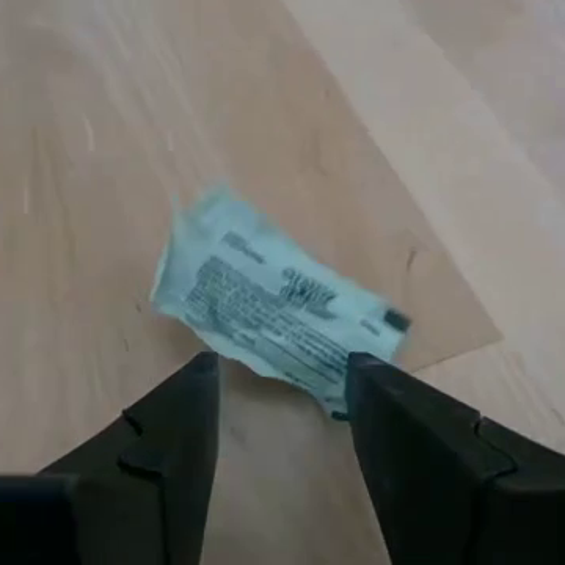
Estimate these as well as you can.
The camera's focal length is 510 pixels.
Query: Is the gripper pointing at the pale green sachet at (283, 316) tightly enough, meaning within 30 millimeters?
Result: yes
